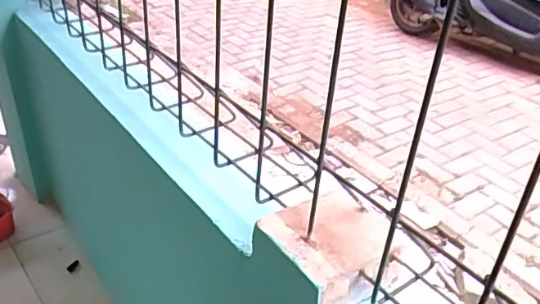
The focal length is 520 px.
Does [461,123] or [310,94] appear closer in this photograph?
[461,123]

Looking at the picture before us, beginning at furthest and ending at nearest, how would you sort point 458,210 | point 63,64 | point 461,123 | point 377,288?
point 461,123, point 458,210, point 63,64, point 377,288

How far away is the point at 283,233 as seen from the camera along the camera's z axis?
0.572 metres

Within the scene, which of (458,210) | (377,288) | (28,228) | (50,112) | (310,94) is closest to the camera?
(377,288)

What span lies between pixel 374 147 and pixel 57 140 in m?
1.479

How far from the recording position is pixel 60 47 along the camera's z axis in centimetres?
109.9

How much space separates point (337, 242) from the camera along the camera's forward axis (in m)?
0.561

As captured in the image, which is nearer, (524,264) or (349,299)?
(349,299)

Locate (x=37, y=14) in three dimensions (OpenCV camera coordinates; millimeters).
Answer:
(-525, -310, 1196)

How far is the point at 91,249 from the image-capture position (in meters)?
1.381

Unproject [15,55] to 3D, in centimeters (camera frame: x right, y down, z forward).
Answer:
(-61.2, -23.2, 127.7)

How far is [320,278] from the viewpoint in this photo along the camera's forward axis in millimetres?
522

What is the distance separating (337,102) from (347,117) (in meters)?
0.149

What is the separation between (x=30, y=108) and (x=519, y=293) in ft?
5.255

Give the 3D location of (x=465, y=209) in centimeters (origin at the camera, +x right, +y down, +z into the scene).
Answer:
(78.2, 23.0, 202.6)

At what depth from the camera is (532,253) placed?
5.880 ft

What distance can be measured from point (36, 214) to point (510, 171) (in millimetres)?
1906

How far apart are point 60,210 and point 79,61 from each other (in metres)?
0.571

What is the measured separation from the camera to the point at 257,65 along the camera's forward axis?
9.400 ft

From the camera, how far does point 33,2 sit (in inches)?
47.21

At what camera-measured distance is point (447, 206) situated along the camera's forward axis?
80.24 inches

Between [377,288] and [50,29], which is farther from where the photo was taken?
[50,29]

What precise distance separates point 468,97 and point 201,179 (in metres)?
2.293
